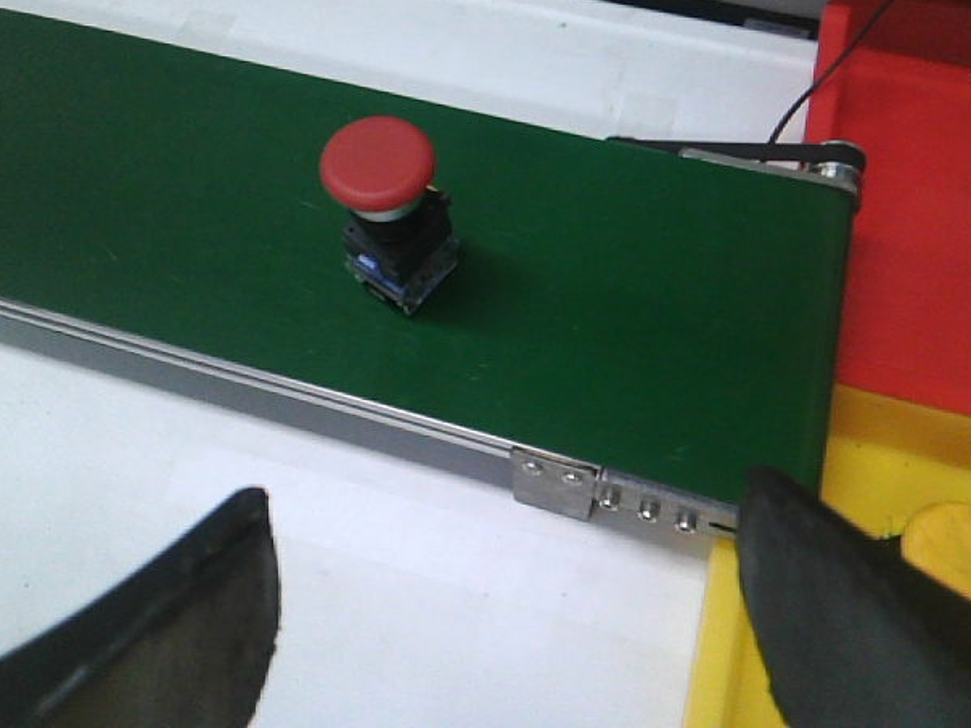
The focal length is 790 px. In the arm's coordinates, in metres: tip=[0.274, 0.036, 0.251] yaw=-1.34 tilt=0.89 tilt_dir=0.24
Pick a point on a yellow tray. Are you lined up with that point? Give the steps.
Yellow tray: at (716, 651)
Spot straight below the gripper: (527, 698)
Error right in the picture ≈ 0.071 m
Error up in the picture ≈ 0.013 m
Picture right, in the arm's axes = (cos(yaw), sin(yaw)) = (cos(-1.34), sin(-1.34)) = (0.229, -0.973)
Picture up, in the arm's axes = (-sin(yaw), cos(yaw)) = (0.973, 0.229)
Move = error right · picture right + error up · picture up = 0.071 · (0.229, -0.973) + 0.013 · (0.973, 0.229) = (0.029, -0.066) m
New position = tip + move = (0.274, 0.036) + (0.029, -0.066) = (0.303, -0.030) m
Distance to move = √(0.029² + (-0.066)²) = 0.072 m
Lined up (within 0.02 m)? 0.072 ≥ 0.02, so no
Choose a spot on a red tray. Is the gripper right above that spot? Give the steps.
Red tray: at (939, 198)
Spot straight below the gripper: (527, 698)
Error right in the picture ≈ 0.223 m
Error up in the picture ≈ 0.234 m
Picture right, in the arm's axes = (cos(yaw), sin(yaw)) = (cos(-1.34), sin(-1.34)) = (0.229, -0.973)
Picture up, in the arm's axes = (-sin(yaw), cos(yaw)) = (0.973, 0.229)
Move = error right · picture right + error up · picture up = 0.223 · (0.229, -0.973) + 0.234 · (0.973, 0.229) = (0.279, -0.163) m
New position = tip + move = (0.274, 0.036) + (0.279, -0.163) = (0.553, -0.127) m
Distance to move = √(0.279² + (-0.163)²) = 0.323 m
Lined up (within 0.02 m)? 0.323 ≥ 0.02, so no
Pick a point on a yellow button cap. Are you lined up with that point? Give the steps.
Yellow button cap: at (955, 543)
Spot straight below the gripper: (527, 698)
Error right in the picture ≈ 0.145 m
Error up in the picture ≈ 0.039 m
Picture right, in the arm's axes = (cos(yaw), sin(yaw)) = (cos(-1.34), sin(-1.34)) = (0.229, -0.973)
Picture up, in the arm's axes = (-sin(yaw), cos(yaw)) = (0.973, 0.229)
Move = error right · picture right + error up · picture up = 0.145 · (0.229, -0.973) + 0.039 · (0.973, 0.229) = (0.071, -0.132) m
New position = tip + move = (0.274, 0.036) + (0.071, -0.132) = (0.345, -0.096) m
Distance to move = √(0.071² + (-0.132)²) = 0.150 m
Lined up (within 0.02 m)? 0.150 ≥ 0.02, so no
